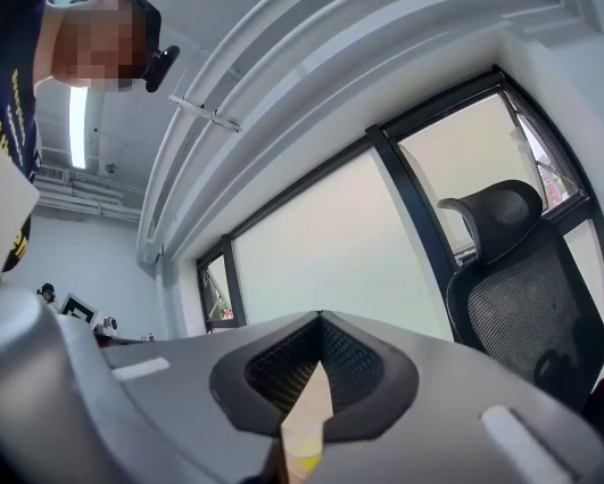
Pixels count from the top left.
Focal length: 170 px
In the comparison between the point at (278, 363) and the point at (166, 267), the closer to the camera is the point at (278, 363).
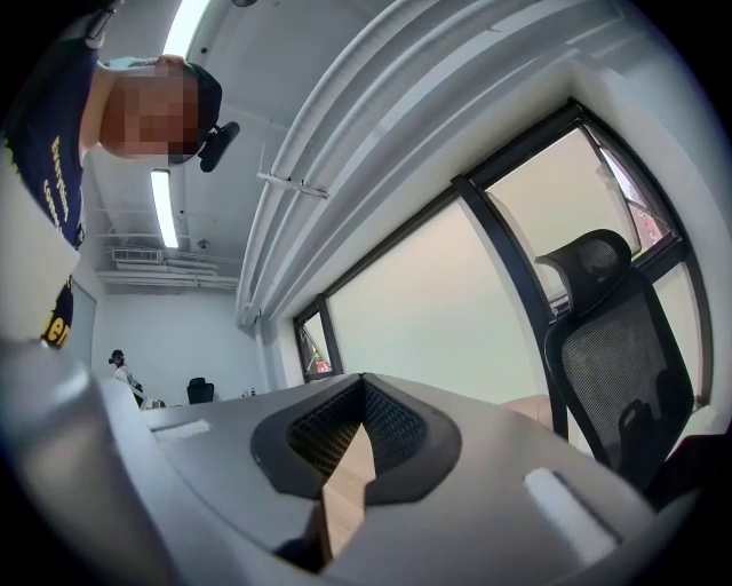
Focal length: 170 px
In the comparison between the point at (217, 393) and the point at (461, 190), the closer to the camera is the point at (461, 190).
